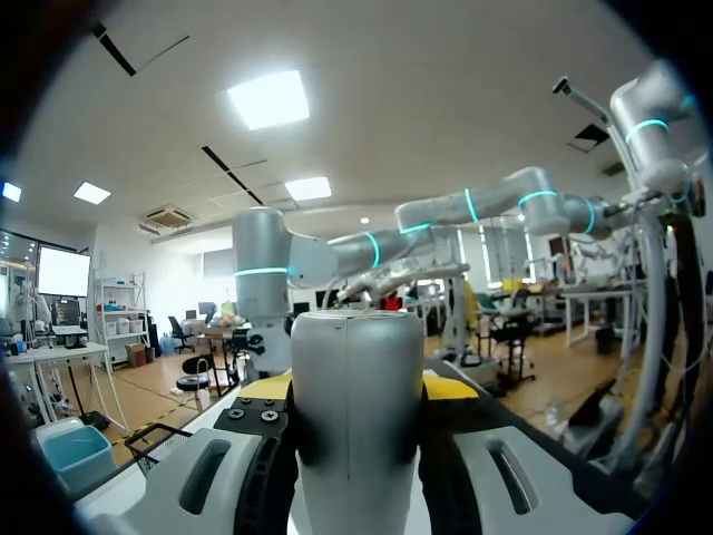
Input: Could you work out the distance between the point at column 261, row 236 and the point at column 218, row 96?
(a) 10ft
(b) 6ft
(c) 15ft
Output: (b) 6ft
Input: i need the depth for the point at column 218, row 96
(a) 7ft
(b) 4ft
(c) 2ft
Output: (b) 4ft
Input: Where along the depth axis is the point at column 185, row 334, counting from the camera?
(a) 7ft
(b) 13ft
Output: (b) 13ft
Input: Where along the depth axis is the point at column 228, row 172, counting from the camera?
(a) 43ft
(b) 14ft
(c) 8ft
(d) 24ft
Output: (c) 8ft
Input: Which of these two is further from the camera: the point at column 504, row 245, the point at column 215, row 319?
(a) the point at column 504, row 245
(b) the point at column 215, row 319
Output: (a) the point at column 504, row 245
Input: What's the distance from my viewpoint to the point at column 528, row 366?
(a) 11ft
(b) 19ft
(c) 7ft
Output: (c) 7ft
